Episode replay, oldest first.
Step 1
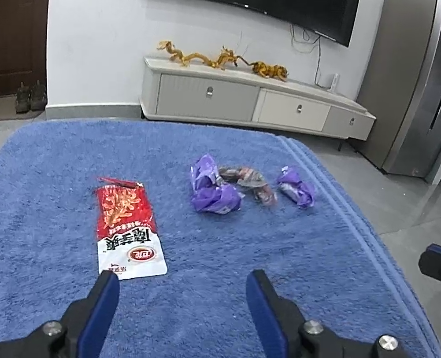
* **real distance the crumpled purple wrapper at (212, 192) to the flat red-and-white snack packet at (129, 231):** 10.3 centimeters
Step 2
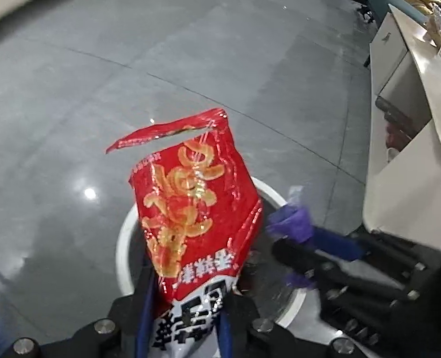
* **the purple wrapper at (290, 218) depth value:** 19.1 centimeters
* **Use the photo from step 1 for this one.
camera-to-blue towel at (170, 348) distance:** 17.8 centimeters
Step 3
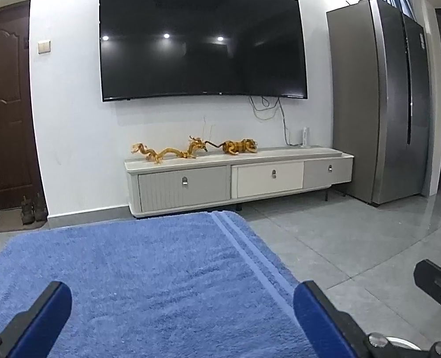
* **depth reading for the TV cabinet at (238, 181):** 176.9 centimeters
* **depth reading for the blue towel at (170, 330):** 30.8 centimeters
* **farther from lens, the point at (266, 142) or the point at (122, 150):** The point at (266, 142)
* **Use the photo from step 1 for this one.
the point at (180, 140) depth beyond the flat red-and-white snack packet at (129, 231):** 20.3 centimeters
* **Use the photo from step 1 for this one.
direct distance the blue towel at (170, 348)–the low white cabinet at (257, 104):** 154.2 centimeters
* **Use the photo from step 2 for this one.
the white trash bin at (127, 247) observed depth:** 30.4 centimeters
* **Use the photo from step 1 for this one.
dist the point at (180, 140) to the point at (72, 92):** 133.5 centimeters
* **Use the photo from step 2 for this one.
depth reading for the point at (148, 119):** 76.2 centimeters
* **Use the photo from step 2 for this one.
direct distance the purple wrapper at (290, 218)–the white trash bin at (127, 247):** 20.5 centimeters
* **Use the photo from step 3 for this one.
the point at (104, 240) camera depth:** 54.5 centimeters
